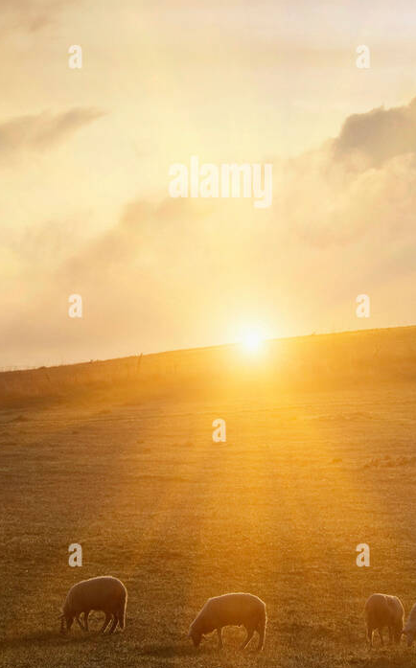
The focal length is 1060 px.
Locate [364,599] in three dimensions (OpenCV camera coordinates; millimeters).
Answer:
(4225, 7114, 29377)

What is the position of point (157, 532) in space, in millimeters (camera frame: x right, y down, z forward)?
(-1770, 6964, 38353)

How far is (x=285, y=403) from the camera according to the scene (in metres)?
76.0

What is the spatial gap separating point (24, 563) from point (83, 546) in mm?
2705

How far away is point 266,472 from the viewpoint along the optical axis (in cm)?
5091

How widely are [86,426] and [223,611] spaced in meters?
43.6

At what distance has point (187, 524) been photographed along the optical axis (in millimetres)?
39625

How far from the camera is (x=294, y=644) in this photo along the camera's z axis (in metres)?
25.4

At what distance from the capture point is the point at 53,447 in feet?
197

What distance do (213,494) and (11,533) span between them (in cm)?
1014

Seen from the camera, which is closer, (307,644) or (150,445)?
(307,644)

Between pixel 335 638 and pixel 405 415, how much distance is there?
4102 centimetres

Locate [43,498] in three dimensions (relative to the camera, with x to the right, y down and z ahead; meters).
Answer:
(-6.87, 6.86, 45.38)

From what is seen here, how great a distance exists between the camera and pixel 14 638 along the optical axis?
26.2 meters

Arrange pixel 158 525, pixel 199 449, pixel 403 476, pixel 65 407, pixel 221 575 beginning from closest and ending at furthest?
1. pixel 221 575
2. pixel 158 525
3. pixel 403 476
4. pixel 199 449
5. pixel 65 407

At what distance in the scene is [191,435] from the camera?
62830 millimetres

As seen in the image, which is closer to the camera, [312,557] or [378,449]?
[312,557]

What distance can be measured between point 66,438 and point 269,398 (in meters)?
20.9

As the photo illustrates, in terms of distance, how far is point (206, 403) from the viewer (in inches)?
3070

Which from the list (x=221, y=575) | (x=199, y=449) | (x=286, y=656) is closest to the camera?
(x=286, y=656)

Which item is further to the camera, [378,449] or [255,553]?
[378,449]

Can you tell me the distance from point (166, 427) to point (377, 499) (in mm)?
24082

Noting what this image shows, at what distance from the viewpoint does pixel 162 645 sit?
25.3 metres
